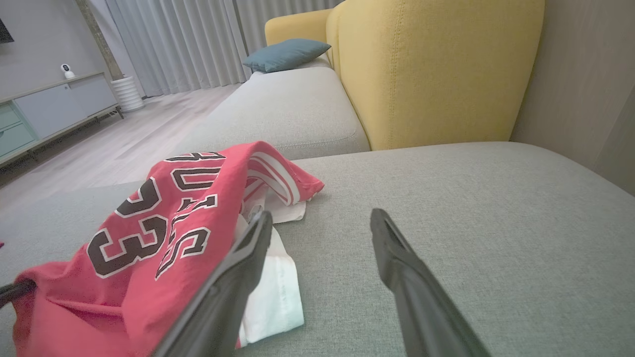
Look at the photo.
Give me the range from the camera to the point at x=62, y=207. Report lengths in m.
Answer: 0.434
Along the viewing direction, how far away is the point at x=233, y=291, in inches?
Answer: 2.8
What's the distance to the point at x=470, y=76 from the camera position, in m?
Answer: 0.464
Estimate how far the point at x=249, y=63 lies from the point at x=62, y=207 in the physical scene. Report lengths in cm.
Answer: 160.0
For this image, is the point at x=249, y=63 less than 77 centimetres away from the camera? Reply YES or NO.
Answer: NO
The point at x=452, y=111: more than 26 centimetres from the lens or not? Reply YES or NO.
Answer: YES
